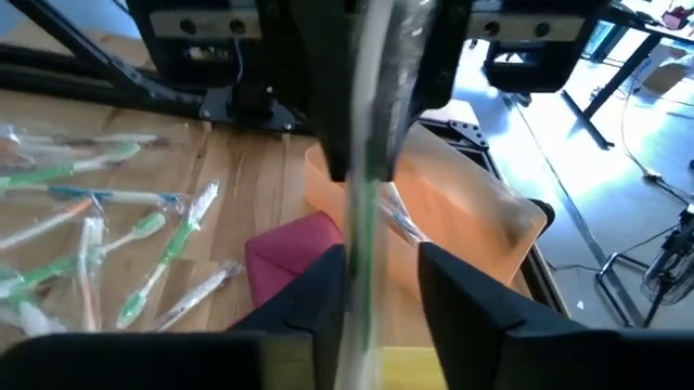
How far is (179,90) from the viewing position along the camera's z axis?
480 mm

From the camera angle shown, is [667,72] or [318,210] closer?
[318,210]

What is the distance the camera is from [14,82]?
43.1cm

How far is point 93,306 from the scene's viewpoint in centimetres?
29.2

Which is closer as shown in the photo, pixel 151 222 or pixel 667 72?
pixel 151 222

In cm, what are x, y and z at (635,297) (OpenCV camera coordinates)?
(131.7, 48.0, 161.9)

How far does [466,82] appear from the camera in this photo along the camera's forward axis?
287.0 cm

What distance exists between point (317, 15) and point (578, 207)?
7.733 ft

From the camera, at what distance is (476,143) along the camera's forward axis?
573 mm

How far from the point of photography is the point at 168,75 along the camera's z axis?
6.25 inches

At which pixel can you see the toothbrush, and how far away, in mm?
[363, 217], 95 mm

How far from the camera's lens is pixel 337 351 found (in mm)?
91

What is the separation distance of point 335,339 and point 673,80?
4844mm

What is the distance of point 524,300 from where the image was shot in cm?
6.7

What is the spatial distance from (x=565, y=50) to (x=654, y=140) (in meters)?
3.72

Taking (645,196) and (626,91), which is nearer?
(645,196)

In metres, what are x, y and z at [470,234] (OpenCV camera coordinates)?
(0.153, 0.053, 0.462)

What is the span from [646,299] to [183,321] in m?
2.05
